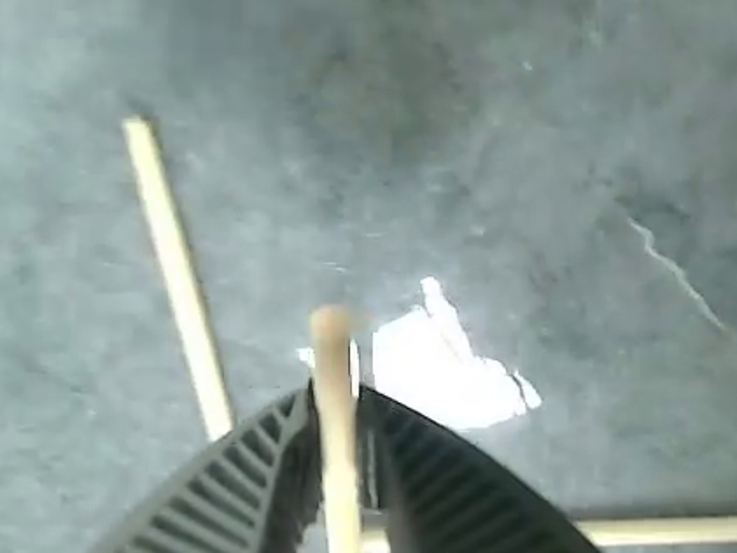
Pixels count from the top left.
Distance from the surface at x=242, y=191 to the desk at x=568, y=119?
Close to 6.6 cm.

Which is farther away in this picture, the surface at x=107, y=238 or the surface at x=517, y=525?
The surface at x=107, y=238 is further.

what depth is the desk at x=568, y=119 at
Close to 15.3 cm.

